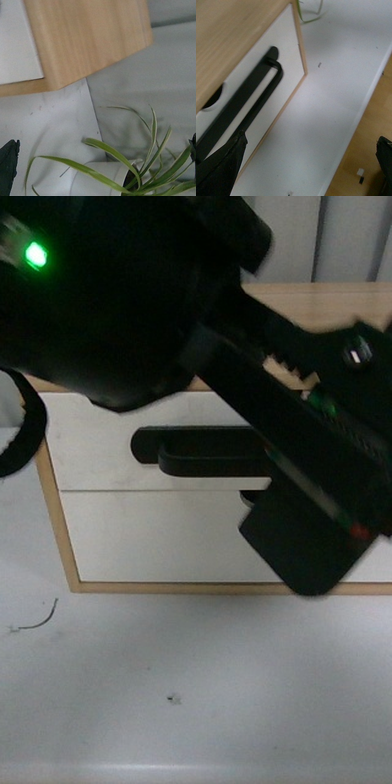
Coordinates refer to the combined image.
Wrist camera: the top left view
- forward gap from the jaw tips along the tool axis to the striped-leaf potted plant near (92,192): 0.20 m.
- Vertical direction from the gripper axis to the striped-leaf potted plant near (92,192) in wrist view: Down.
